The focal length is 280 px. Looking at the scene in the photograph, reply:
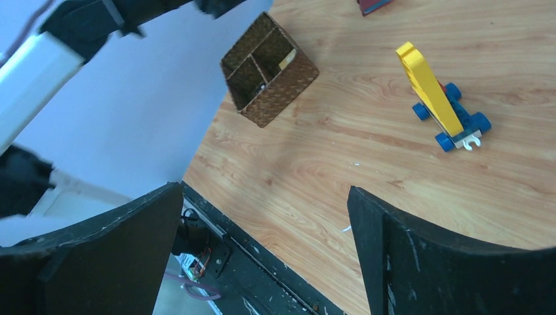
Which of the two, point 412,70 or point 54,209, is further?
point 54,209

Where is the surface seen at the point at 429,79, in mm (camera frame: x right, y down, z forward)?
(163, -81, 296)

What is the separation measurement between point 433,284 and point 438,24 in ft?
1.772

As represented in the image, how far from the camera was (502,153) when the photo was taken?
0.350 meters

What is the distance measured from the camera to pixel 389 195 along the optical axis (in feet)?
1.389

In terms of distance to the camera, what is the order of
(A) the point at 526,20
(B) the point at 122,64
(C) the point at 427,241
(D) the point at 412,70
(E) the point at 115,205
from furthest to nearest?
(B) the point at 122,64 > (E) the point at 115,205 > (A) the point at 526,20 > (D) the point at 412,70 > (C) the point at 427,241

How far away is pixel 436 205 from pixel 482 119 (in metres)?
0.124

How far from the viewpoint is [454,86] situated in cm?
39.7

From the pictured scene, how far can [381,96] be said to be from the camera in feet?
1.631

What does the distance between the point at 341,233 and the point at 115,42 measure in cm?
69.6

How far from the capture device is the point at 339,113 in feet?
1.786

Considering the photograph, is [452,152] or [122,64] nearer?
[452,152]

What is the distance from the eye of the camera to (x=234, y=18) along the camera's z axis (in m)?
0.871

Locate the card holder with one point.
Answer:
[374, 5]

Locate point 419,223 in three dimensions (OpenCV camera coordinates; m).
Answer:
(0.047, 0.022, 0.091)

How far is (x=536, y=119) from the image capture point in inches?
13.40

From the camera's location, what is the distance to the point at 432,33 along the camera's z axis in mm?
479

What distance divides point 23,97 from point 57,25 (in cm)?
10.0
